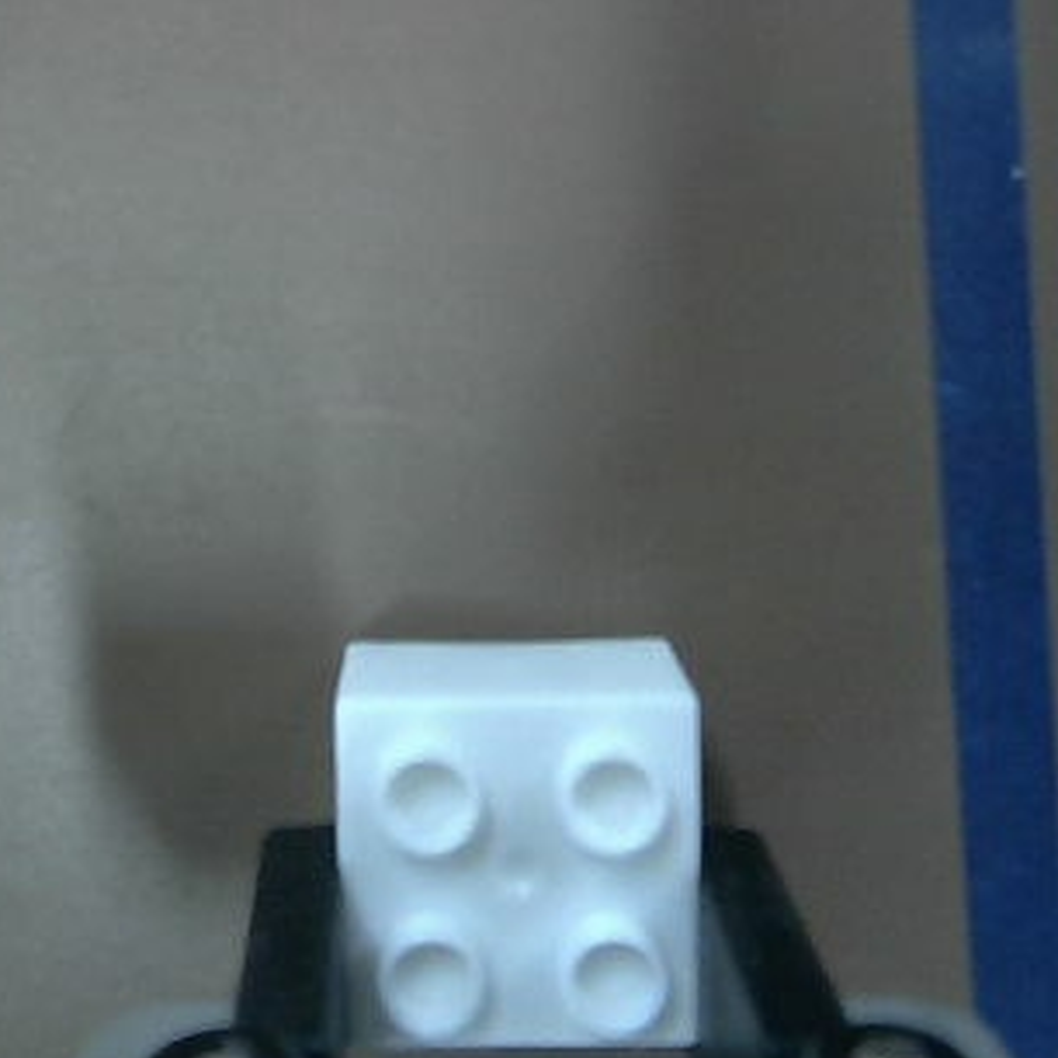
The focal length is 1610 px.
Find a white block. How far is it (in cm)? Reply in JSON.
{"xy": [515, 778], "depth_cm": 13.8}
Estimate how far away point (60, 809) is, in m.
0.168
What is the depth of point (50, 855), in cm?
16.8
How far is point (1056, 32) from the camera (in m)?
0.160
